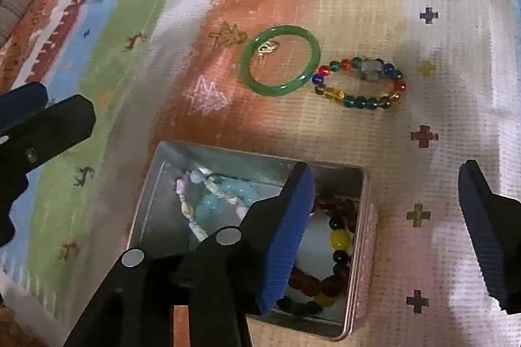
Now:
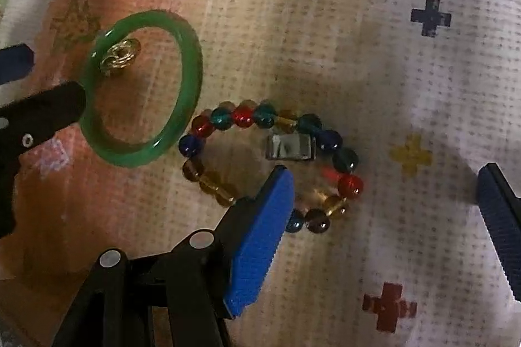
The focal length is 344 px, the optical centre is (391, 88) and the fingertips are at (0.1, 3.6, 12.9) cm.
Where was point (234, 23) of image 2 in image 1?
[334, 29]
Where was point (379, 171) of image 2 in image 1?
[412, 78]
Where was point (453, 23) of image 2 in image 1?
[439, 16]
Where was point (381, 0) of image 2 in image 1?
[405, 12]
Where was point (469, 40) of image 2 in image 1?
[447, 22]
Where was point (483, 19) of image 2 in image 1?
[453, 12]
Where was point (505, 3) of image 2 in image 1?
[463, 4]
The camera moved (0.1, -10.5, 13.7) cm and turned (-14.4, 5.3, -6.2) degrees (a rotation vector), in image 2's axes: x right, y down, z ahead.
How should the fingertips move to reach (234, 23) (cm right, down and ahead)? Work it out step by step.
Same point in image 1: (334, 29)
Lens distortion: significant, but it mostly cancels in the depth
With the camera's turn undone = (334, 29) rotated by (14.4, -5.3, 6.2) degrees = (307, -77)
Parallax in y = -77 − 23 = -100 px
Pixels from centre = -77 − 88 = -165 px
Depth = (focal length × move down − pixels from centre × move ahead) / parallax = (344 × (-10.5) − (-165) × 13.7) / (-100) = (-3612 − (-2260.5)) / (-100) = -1351.5 / (-100) = 13.5 cm
Right of the camera ≈ -6.7 cm
Down from the camera ≈ -2.8 cm
From the fingertips = (right, down, depth) − fingertips = (-6.7, -2.8, 13.5) − (0.1, 3.6, 12.9) = (-6.8, -6.4, 0.6) cm
Would closing now pinch that exact spot? no
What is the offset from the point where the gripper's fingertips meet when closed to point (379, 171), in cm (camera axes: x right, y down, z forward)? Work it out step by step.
Same point in image 1: (412, 78)
Lens distortion: small
With the camera's turn undone = (412, 78) rotated by (14.4, -5.3, 6.2) degrees = (386, -10)
Parallax in y = -10 − 171 = -181 px
Pixels from centre = -10 − 88 = -98 px
Depth = (focal length × move down − pixels from centre × move ahead) / parallax = (344 × (-10.5) − (-98) × 13.7) / (-181) = (-3612 − (-1342.6)) / (-181) = -2269.4 / (-181) = 12.5 cm
Right of the camera = (x − centre x) × depth / focal length = (379 − 391) × 12.5 / 344 = -0.4 cm
Down from the camera = (y − centre y) × depth / focal length = (171 − 88) × 12.5 / 344 = 3.0 cm
From the fingertips = (right, down, depth) − fingertips = (-0.4, 3.0, 12.5) − (0.1, 3.6, 12.9) = (-0.5, -0.6, -0.4) cm
Would closing now pinch that exact spot? yes
